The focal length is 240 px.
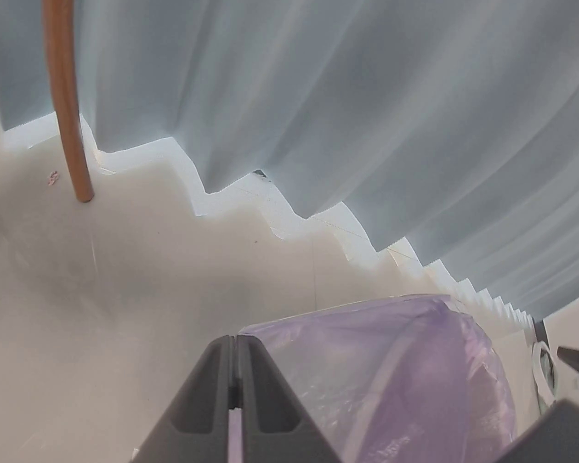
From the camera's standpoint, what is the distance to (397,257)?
0.634 meters

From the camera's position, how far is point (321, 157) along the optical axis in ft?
1.209

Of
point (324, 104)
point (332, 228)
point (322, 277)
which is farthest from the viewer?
point (332, 228)

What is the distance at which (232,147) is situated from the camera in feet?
1.005

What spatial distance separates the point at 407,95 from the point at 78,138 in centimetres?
39.6

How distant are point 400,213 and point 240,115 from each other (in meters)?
0.362

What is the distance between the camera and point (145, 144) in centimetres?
37.0

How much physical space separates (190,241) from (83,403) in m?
0.257

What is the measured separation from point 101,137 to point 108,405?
0.366m

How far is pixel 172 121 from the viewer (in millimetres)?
352

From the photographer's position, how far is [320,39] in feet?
0.789

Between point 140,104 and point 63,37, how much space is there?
189 mm

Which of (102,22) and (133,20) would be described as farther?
(133,20)

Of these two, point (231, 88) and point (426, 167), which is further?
point (426, 167)

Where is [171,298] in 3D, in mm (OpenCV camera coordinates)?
(-150, 91, 278)

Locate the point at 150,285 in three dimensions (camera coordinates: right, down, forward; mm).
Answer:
(-176, 73, 271)

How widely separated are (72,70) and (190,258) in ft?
0.907

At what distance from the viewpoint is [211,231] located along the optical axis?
14.42 inches

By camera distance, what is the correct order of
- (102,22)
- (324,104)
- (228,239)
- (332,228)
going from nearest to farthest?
(102,22) → (324,104) → (228,239) → (332,228)

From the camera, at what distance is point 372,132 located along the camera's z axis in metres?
0.308

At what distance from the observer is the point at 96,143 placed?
27.3cm

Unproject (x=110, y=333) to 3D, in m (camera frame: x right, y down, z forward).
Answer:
(-0.200, 0.125, 0.214)
